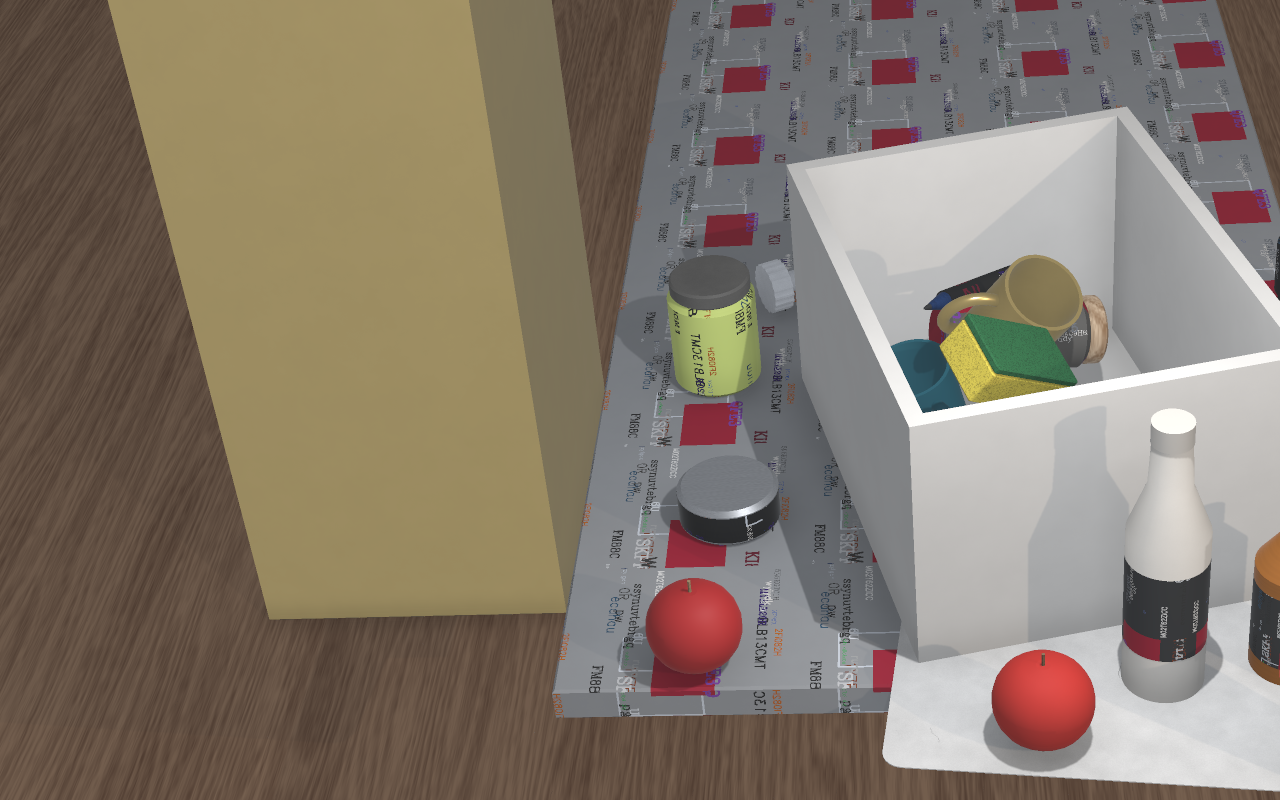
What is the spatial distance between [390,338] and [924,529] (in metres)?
1.314

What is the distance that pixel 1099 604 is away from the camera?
1.646 metres

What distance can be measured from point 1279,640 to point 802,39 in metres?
1.183

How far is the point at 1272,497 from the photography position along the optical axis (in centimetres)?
161.5

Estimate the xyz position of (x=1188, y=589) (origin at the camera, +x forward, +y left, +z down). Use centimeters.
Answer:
(152.8, -38.4, 13.3)

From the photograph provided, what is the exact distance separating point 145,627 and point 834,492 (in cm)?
153.9

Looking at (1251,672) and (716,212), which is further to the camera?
(716,212)

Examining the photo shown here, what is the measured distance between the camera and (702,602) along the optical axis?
1.632 m

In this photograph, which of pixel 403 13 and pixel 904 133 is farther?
pixel 403 13

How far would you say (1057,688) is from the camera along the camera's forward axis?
152.1cm

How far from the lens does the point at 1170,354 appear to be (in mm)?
1835

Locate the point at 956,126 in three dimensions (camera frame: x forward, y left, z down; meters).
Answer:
(2.340, -0.340, -0.294)

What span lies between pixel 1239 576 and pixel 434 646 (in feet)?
5.042

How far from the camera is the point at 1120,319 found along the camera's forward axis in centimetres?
195.7

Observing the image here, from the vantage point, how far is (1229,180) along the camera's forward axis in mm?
2188

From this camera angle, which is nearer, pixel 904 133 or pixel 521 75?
pixel 904 133

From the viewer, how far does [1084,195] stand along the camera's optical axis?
6.242 feet
